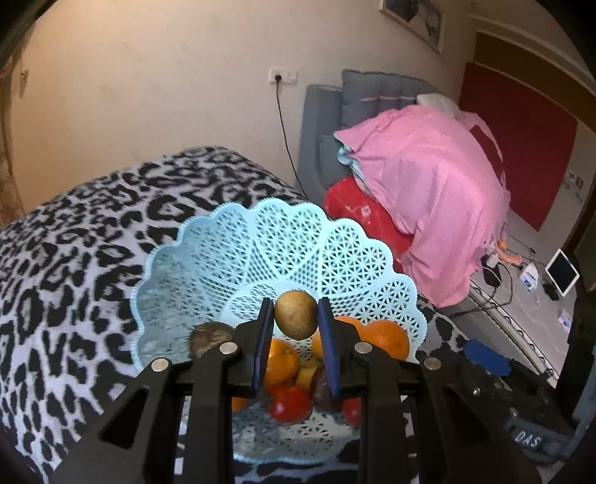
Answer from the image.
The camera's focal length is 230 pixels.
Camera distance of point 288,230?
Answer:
23.3 cm
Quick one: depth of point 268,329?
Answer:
9.9 cm
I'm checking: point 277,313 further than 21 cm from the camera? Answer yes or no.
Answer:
no
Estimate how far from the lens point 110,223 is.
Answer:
24.4 cm
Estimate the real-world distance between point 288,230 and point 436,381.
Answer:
19.6 cm
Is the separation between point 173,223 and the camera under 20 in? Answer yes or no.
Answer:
yes
